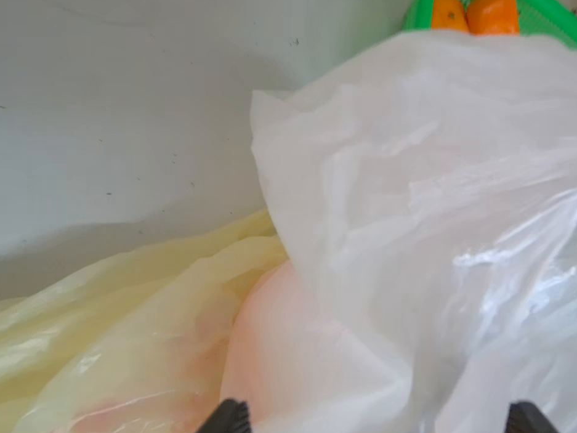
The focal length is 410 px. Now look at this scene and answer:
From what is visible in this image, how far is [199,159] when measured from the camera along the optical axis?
1.167 ft

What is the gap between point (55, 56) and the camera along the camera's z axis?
1.094 ft

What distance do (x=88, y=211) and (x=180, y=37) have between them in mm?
151

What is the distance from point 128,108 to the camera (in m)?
0.344

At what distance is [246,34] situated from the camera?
0.388 m

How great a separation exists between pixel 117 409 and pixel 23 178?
6.03 inches

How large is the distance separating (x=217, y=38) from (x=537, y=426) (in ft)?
1.218

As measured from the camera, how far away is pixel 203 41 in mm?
374

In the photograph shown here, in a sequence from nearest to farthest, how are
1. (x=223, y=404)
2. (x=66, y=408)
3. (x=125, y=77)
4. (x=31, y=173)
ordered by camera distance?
(x=223, y=404)
(x=66, y=408)
(x=31, y=173)
(x=125, y=77)

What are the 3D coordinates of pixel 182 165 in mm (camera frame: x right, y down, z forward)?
(-78, -39, 350)

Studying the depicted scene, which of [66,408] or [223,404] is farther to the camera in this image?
[66,408]

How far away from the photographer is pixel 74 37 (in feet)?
1.114

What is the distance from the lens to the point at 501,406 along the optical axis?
0.362ft

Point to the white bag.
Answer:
(494,230)

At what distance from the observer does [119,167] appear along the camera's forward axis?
335mm

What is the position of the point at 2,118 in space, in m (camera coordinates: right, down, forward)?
(-0.181, -0.062, 0.317)

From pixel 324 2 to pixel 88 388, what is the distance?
14.64 inches

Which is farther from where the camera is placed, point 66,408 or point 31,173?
point 31,173
